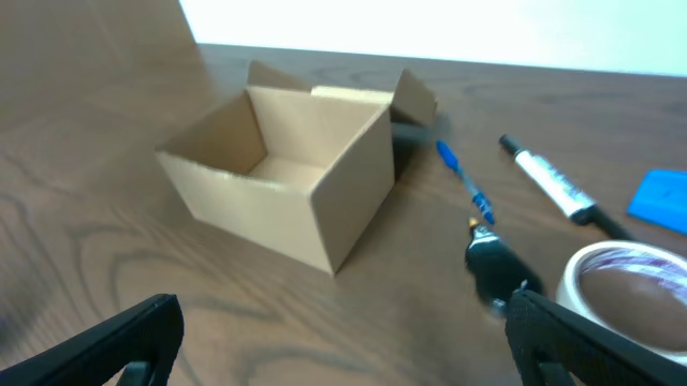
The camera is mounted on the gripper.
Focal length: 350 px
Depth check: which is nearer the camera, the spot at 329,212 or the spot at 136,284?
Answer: spot at 329,212
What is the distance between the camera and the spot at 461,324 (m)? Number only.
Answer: 0.259
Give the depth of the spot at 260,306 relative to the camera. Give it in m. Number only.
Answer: 0.300
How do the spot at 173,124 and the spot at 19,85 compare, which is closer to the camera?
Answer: spot at 173,124
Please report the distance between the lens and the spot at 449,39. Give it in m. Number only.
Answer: 0.597
